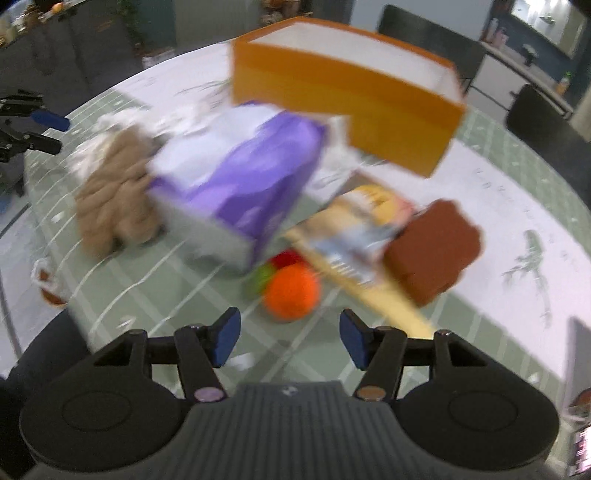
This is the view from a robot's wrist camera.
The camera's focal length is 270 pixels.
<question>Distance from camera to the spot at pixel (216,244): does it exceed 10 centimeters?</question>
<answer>Yes</answer>
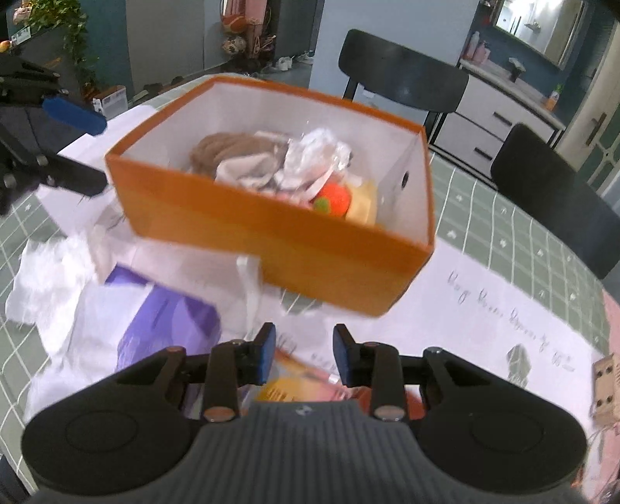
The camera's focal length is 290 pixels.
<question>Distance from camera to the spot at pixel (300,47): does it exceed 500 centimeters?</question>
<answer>No</answer>
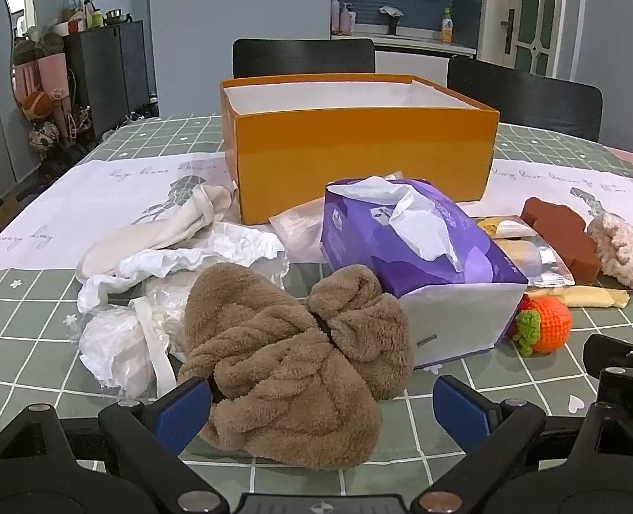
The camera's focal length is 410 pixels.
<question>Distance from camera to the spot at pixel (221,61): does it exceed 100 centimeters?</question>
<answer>Yes</answer>
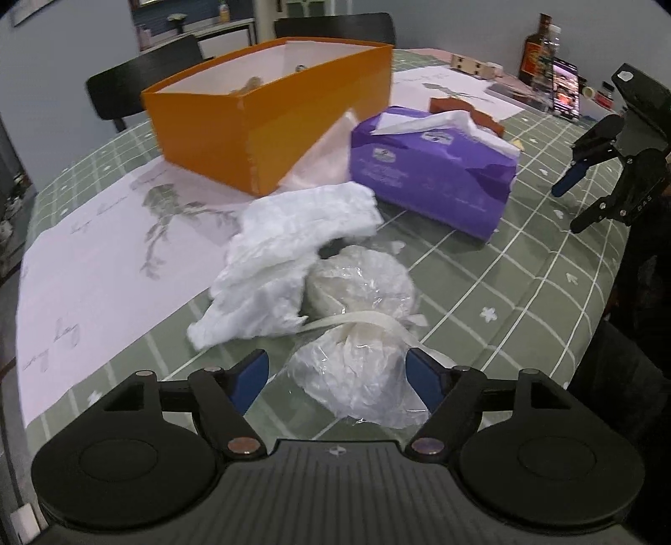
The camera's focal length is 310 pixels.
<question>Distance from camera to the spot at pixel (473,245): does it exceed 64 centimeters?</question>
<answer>No</answer>
